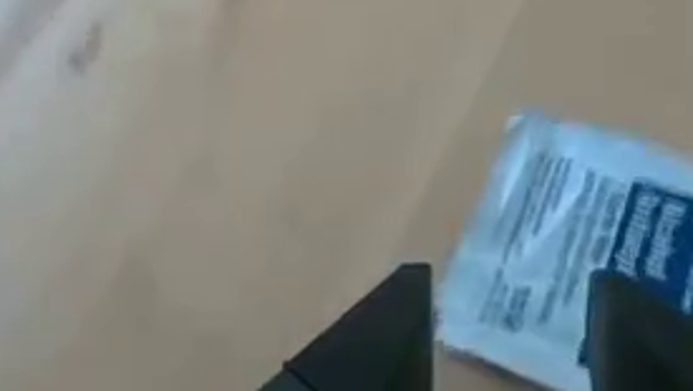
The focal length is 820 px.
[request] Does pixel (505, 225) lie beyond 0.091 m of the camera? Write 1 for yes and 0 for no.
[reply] 1
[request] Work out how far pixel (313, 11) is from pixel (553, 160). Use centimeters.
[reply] It comes to 6.0 cm.
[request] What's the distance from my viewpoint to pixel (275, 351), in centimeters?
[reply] Approximately 14.6 cm.
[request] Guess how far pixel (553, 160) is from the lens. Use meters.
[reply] Approximately 0.154 m.
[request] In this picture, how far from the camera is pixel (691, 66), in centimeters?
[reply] It's about 15.9 cm away.
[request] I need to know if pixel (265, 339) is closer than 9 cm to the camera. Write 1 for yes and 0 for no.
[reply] 0
